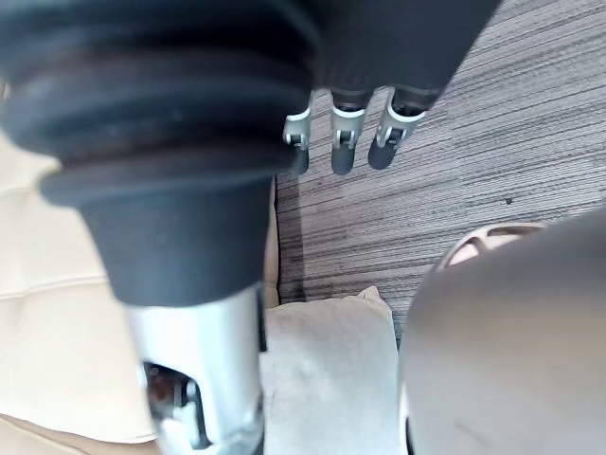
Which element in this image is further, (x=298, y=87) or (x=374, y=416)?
(x=374, y=416)

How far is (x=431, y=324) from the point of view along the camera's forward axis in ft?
0.315

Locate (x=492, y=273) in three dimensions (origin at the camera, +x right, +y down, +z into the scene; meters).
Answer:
(0.044, 0.008, 0.063)

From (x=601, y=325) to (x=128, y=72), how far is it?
0.338 ft

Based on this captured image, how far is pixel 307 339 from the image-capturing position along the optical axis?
1.107 ft

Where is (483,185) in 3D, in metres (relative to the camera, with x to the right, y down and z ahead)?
(0.335, -0.095, 0.507)

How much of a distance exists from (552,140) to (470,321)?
1.879ft

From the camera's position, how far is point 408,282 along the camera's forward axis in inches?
21.17

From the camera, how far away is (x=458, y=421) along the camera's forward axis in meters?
0.081

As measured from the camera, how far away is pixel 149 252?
0.055m

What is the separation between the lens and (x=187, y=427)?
0.062 meters

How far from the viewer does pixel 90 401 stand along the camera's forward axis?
34.4cm

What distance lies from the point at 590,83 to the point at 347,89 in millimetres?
647

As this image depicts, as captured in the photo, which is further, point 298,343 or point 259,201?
point 298,343

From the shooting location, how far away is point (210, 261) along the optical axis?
0.188ft

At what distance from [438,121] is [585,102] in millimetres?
222

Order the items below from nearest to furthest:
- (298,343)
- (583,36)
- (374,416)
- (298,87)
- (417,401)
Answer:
(298,87) → (417,401) → (298,343) → (374,416) → (583,36)

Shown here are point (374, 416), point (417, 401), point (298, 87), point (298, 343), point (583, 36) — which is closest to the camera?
point (298, 87)

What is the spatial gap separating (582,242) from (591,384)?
0.120 ft

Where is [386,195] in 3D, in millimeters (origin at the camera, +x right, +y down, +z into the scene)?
(189, -88, 588)

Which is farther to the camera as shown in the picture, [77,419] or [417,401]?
[77,419]

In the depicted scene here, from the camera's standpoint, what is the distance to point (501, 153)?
0.503 m

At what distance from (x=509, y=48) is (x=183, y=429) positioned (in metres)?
0.744
